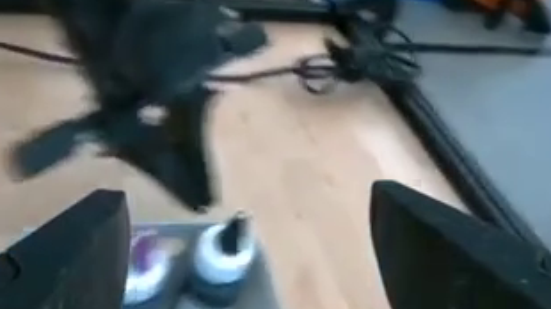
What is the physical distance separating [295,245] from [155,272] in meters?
0.177

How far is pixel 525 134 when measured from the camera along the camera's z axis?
2.237m

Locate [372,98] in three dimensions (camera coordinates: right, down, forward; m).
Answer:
(0.097, -0.059, 0.608)

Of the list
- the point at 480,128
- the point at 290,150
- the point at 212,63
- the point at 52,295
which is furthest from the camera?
the point at 480,128

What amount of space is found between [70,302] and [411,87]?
1.895 feet

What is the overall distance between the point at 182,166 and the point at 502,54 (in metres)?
2.542

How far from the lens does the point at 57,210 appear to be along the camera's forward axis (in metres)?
0.391

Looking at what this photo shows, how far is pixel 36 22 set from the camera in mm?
515

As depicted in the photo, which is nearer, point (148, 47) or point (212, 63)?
point (148, 47)

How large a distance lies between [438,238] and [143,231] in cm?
24.0

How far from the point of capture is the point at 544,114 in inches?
94.04

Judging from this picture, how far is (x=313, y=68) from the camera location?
0.576 m

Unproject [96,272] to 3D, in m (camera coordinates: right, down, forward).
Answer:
(-0.026, 0.017, 0.081)

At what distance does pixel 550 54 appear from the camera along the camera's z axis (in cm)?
277.8

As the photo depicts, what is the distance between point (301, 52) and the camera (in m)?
0.624

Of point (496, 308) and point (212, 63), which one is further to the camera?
point (212, 63)

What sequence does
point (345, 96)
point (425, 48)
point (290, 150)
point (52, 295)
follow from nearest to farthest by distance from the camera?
1. point (52, 295)
2. point (290, 150)
3. point (345, 96)
4. point (425, 48)

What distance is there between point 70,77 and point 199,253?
0.258 metres

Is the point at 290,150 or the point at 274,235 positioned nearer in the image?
the point at 274,235

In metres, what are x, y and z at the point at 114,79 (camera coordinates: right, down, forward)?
(-0.091, -0.042, 0.315)

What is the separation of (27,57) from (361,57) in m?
0.321

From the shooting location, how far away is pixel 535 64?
8.726 feet

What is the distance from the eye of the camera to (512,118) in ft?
7.511
